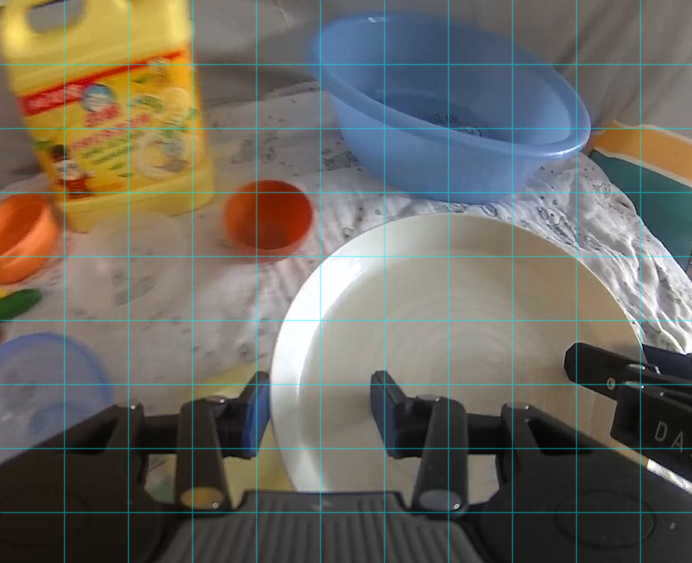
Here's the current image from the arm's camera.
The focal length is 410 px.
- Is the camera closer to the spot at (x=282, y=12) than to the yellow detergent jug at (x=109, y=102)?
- no
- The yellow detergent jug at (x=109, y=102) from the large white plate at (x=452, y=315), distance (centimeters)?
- 26.9 cm
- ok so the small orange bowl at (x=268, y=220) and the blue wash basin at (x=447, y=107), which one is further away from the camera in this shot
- the blue wash basin
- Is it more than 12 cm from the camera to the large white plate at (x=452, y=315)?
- yes
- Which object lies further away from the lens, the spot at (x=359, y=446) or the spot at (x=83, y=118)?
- the spot at (x=83, y=118)
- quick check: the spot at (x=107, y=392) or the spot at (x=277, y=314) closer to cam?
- the spot at (x=107, y=392)
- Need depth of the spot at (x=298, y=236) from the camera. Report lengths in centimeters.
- 28.9 cm
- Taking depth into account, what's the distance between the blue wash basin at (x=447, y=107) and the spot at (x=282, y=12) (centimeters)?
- 22.6 cm
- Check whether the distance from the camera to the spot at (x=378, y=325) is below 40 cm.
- yes
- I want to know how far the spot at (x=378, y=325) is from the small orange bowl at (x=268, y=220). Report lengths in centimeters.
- 16.3 cm
